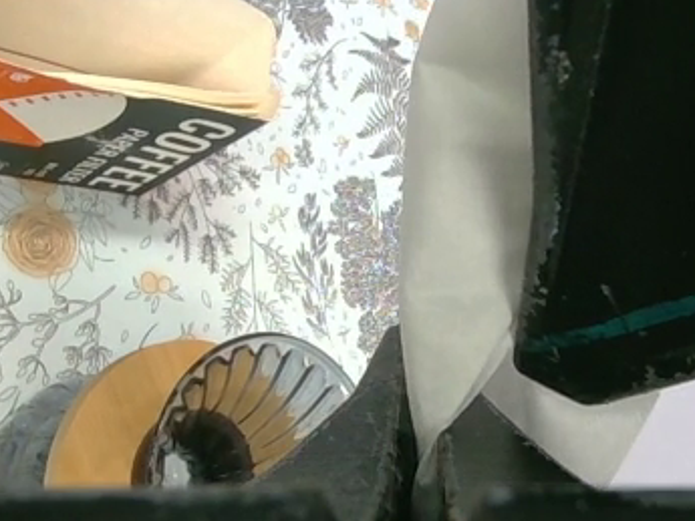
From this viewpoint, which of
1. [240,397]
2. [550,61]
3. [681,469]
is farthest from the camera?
[681,469]

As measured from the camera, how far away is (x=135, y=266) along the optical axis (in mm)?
471

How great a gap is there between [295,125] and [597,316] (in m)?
0.506

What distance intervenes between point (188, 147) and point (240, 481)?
0.169 meters

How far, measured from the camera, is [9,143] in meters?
0.390

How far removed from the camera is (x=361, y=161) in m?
0.623

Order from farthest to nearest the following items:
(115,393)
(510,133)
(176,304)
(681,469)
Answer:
(681,469) → (176,304) → (115,393) → (510,133)

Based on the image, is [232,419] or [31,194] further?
[31,194]

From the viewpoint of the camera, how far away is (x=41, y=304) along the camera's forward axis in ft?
1.408

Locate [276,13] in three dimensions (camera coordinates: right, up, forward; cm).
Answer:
(-5.1, 18.5, 59.4)

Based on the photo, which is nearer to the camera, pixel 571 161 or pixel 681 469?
pixel 571 161

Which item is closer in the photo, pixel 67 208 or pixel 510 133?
pixel 510 133

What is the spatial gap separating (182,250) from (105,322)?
68 millimetres

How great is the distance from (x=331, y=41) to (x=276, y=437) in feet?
1.207

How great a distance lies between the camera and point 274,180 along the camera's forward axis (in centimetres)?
55.8

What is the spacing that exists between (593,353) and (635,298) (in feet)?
0.034

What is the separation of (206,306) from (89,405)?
0.181 metres

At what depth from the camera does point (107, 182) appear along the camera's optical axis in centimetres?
45.0

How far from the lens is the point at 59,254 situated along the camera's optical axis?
0.441 metres

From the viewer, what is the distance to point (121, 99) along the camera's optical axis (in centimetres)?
35.5

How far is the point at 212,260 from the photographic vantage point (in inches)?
20.00

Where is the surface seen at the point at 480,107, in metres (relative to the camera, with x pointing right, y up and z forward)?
(0.019, 0.022, 0.111)

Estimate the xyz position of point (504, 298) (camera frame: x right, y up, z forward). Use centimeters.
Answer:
(2.1, -0.5, 10.5)
